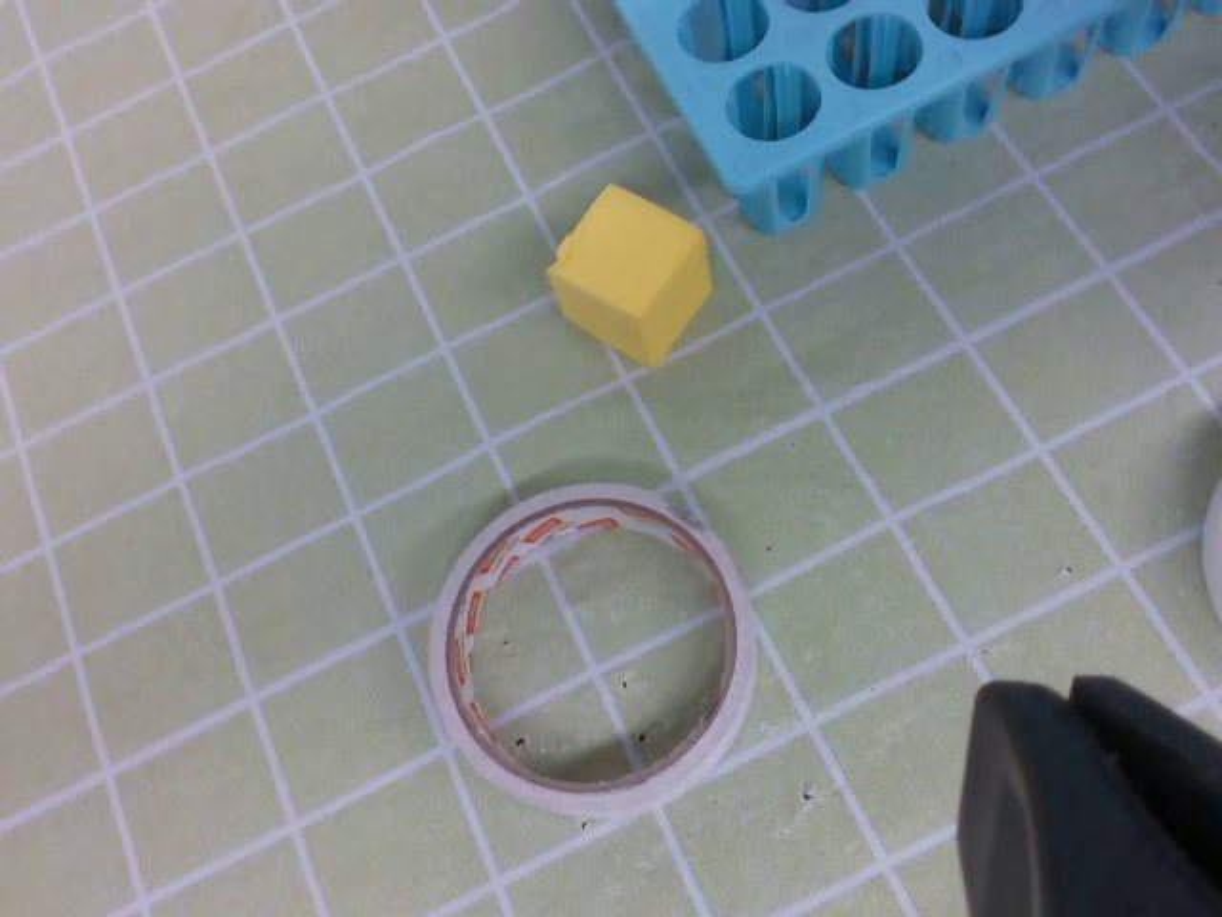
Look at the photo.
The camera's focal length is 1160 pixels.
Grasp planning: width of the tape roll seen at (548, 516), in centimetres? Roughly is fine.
Just about 9 cm.
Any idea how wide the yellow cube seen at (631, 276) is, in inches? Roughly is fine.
Best guess: 2 in.
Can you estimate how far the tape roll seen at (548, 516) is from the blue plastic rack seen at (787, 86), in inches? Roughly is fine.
Roughly 6 in.
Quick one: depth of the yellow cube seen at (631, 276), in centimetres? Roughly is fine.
Depth: 35 cm.
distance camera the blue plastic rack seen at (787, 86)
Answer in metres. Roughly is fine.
I'd say 0.36 m.
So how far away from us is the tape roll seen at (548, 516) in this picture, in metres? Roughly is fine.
0.34 m or so.
